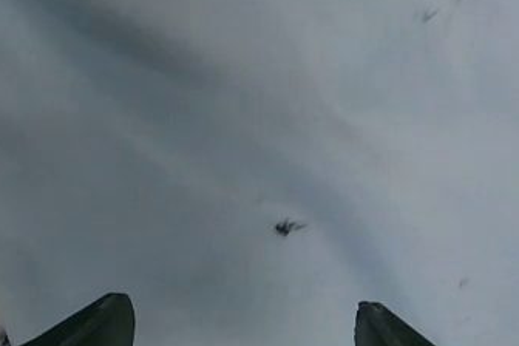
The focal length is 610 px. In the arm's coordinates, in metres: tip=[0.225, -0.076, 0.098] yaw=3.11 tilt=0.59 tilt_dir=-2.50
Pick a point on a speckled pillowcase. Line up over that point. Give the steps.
Speckled pillowcase: pixel (311, 98)
Going straight down, the gripper lands at: (134, 177)
Offset right in the image ≈ 0.070 m
Offset up in the image ≈ 0.020 m
Image right, in the arm's axes = (cos(yaw), sin(yaw)) = (cos(3.11), sin(3.11)) = (-1.000, 0.032)
Image up, in the arm's axes = (-sin(yaw), cos(yaw)) = (-0.032, -1.000)
Move = offset right * image right + offset up * image up = 0.070 * (-1.000, 0.032) + 0.020 * (-0.032, -1.000) = (-0.071, -0.018) m
Target = tip + move = (0.225, -0.076) + (-0.071, -0.018) = (0.154, -0.094) m
Length of the move = sqrt((-0.071)^2 + (-0.018)^2) = 0.073 m
Already lined up (within 0.02 m)? 0.073 >= 0.02, so no
